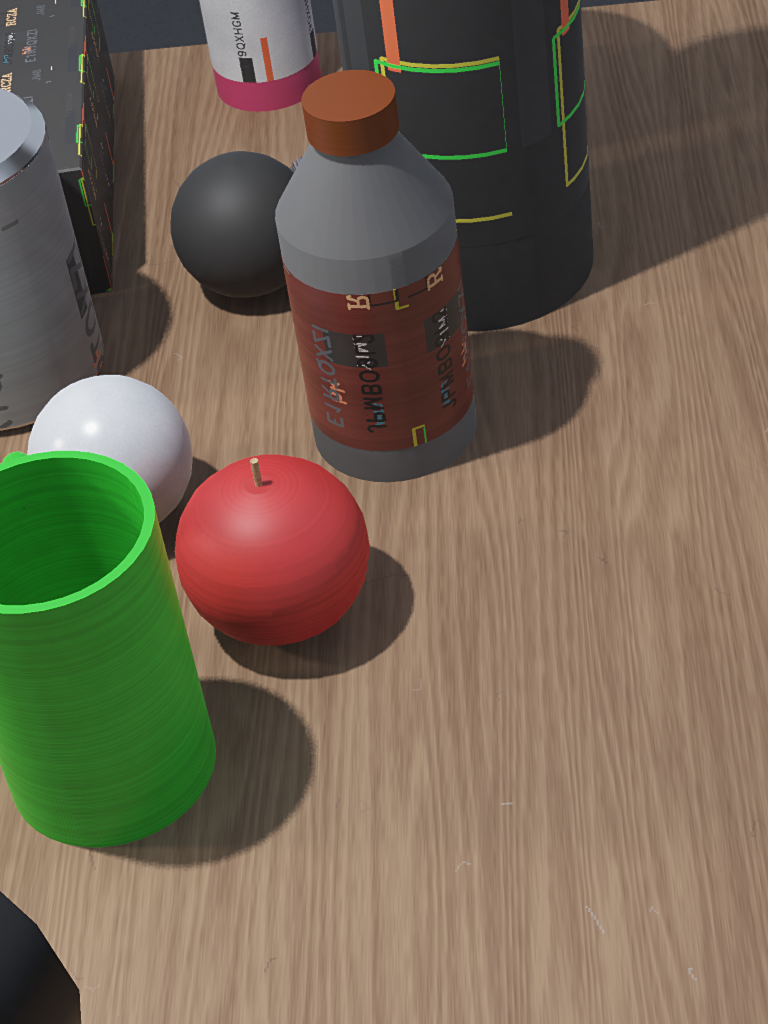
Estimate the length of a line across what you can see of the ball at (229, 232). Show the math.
True size ≈ 5.5 cm
Edge pixels: (225, 294), (235, 151)
Size in pixels = √((235 - 225)² + (294 - 151)²) = 143 px
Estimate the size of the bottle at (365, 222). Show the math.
True size ≈ 14.7 cm
Edge pixels: (340, 71), (410, 479)
Size in pixels = √((410 - 340)² + (479 - 71)²) = 414 px
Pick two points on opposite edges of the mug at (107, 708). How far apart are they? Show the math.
True size ≈ 12.0 cm
Edge pixels: (107, 846), (108, 457)
Size in pixels = √((108 - 107)² + (846 - 457)²) = 389 px
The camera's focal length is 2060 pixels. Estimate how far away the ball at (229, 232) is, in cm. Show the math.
Depth = focal length × true size / size in pixels = 2060 × 5.5 / 143 = 79.2 cm
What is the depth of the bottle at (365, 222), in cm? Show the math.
Depth = focal length × true size / size in pixels = 2060 × 14.7 / 414 = 73.1 cm
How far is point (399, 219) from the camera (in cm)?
66.2
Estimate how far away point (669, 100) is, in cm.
88.5
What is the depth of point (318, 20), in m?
2.493
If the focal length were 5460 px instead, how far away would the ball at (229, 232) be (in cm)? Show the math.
Depth = focal length × true size / size in pixels = 5460 × 5.5 / 143 = 210.0 cm
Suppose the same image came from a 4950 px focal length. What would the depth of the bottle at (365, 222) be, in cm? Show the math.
Depth = focal length × true size / size in pixels = 4950 × 14.7 / 414 = 175.8 cm
